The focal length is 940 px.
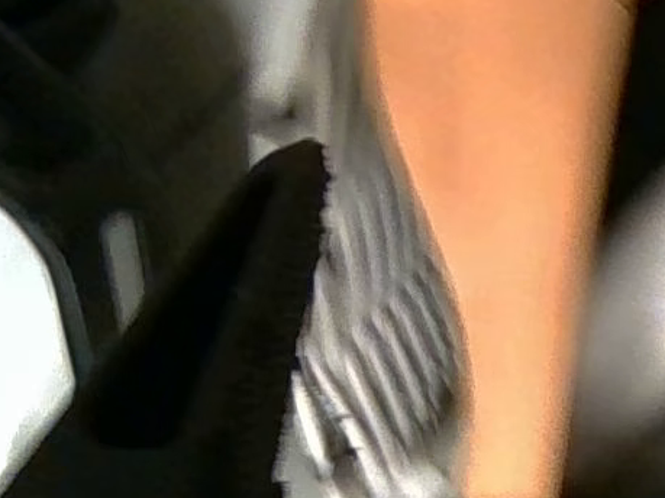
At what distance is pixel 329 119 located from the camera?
169mm

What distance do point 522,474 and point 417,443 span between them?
0.038 metres

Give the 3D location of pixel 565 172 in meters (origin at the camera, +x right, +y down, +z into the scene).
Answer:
(0.035, -0.011, 0.137)

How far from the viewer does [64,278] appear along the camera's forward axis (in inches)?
11.73

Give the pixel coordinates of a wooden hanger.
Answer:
[487,112]

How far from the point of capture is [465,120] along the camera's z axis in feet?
0.452

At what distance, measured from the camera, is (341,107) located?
0.551 feet

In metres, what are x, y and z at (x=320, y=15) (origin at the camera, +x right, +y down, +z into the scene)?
(-0.001, -0.038, 0.154)

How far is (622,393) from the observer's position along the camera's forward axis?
0.164 m

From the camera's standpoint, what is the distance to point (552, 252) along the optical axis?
14.2cm

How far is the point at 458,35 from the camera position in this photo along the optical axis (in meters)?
0.133

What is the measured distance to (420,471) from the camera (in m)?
0.195
